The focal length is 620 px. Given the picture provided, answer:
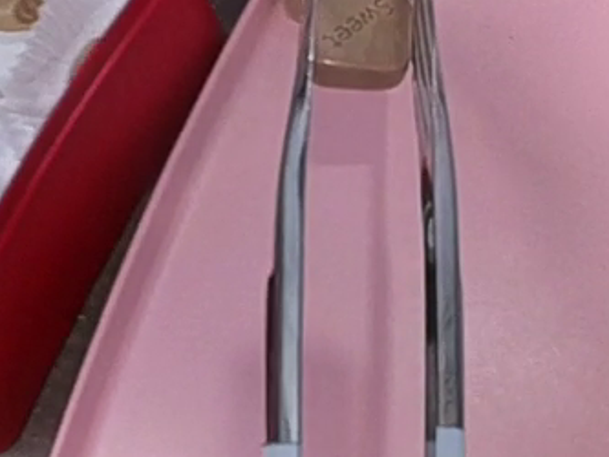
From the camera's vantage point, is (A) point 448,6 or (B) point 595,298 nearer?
(B) point 595,298

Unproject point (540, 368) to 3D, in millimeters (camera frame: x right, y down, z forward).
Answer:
(69, 41, 170)

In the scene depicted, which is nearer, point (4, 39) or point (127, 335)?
point (127, 335)

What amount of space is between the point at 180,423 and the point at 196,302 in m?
0.038

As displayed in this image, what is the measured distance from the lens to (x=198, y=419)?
0.181 metres

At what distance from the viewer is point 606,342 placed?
0.553ft

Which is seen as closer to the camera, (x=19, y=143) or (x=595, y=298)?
(x=595, y=298)

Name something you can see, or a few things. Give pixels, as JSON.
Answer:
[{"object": "square light-brown chocolate", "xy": [364, 33]}]

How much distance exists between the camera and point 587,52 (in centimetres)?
19.3

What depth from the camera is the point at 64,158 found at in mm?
160

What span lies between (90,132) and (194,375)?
0.078 meters

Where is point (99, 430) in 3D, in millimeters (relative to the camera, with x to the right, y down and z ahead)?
(-66, 63, 183)

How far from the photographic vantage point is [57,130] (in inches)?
6.04

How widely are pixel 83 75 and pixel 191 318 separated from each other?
0.262ft

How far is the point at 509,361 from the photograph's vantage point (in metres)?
0.172

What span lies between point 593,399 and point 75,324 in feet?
0.545

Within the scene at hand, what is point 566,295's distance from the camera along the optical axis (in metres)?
0.174

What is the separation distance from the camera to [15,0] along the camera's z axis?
21.1 centimetres
